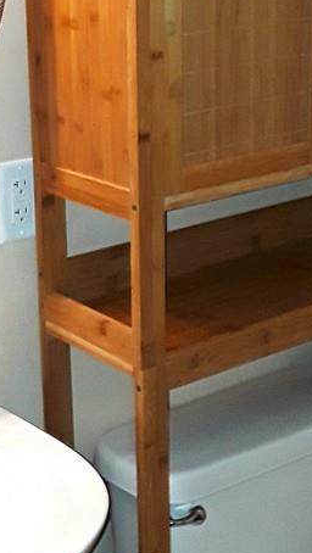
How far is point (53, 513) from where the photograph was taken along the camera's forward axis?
1395 mm

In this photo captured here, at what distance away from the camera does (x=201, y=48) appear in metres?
1.40

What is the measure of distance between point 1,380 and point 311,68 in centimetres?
67

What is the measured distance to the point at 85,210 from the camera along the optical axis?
5.61 feet

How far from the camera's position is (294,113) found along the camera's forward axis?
1.55m

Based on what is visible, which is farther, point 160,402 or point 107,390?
point 107,390

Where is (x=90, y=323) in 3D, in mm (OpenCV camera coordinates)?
(-95, 67, 1569)

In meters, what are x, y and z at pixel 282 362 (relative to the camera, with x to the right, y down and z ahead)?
(0.24, 0.16, 2.13)

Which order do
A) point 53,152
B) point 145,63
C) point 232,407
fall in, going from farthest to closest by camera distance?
1. point 232,407
2. point 53,152
3. point 145,63

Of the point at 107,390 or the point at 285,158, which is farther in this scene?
the point at 107,390

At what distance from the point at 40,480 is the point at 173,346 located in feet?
0.85

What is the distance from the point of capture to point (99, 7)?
1380mm

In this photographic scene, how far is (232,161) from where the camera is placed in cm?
148

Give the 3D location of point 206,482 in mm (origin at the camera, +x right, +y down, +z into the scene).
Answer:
(76, 316, 1707)

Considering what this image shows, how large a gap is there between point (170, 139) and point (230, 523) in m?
0.69

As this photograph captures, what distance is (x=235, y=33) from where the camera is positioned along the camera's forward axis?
144 centimetres

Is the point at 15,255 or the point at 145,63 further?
the point at 15,255

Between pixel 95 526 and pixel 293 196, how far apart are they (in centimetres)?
90

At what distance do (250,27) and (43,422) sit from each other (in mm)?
726

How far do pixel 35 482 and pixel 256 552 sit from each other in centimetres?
52

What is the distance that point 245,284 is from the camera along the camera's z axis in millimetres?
1778

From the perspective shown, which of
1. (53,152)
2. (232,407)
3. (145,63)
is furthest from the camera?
(232,407)

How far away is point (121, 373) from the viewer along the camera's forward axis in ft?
6.06
